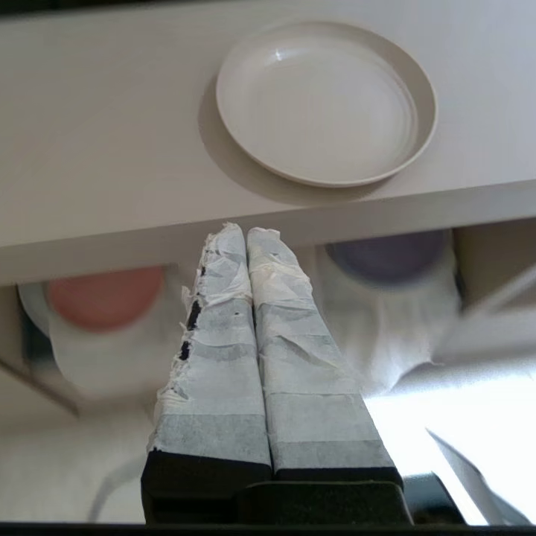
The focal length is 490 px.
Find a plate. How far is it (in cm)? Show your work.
Position in the image: (324, 91)
Opposite edges: (217, 104), (435, 104)
Span in pixels = 435 - 217 = 218 px
Actual span ~ 20.2 cm
Distance = focal length * actual span / span in pixels = 490 * 20.2 / 218 = 45.4 cm
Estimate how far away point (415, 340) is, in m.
0.911
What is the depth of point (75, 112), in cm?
46.4
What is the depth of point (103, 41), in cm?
50.2
